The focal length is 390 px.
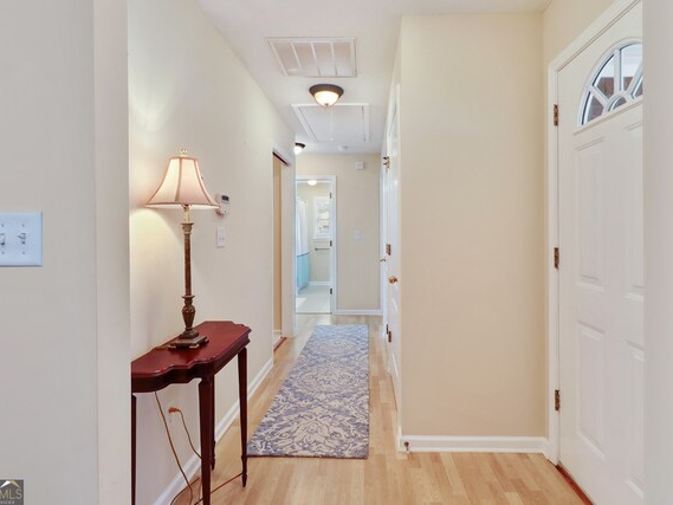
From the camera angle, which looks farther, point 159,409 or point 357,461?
point 357,461

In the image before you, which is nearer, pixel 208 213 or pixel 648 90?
pixel 648 90

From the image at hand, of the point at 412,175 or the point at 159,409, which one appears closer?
the point at 159,409

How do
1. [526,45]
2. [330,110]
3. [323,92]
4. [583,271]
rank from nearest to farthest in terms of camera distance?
1. [583,271]
2. [526,45]
3. [323,92]
4. [330,110]

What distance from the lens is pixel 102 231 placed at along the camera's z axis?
2.65ft

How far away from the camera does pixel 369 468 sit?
1993 millimetres

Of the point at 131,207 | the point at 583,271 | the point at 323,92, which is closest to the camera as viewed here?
the point at 131,207

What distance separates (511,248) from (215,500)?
1946 millimetres

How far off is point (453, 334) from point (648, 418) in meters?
1.30

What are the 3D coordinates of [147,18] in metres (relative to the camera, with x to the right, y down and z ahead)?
(-0.78, -0.96, 1.56)

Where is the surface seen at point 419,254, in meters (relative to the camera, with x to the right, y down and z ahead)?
(0.46, 0.01, 2.17)

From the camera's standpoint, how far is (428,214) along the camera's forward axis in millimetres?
2161

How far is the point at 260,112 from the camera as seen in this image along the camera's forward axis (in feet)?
10.5

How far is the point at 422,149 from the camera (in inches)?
84.9

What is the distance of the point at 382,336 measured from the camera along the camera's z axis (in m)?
4.61

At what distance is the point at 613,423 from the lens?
161cm

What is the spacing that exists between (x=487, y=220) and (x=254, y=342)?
1.97 metres

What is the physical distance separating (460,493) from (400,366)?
0.69 meters

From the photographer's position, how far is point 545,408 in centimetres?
213

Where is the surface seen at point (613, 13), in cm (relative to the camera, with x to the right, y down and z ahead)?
(108, -93, 153)

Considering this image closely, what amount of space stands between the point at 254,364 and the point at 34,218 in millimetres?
2481

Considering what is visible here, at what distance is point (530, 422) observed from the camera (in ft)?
7.04

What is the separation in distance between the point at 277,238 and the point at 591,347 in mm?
3385
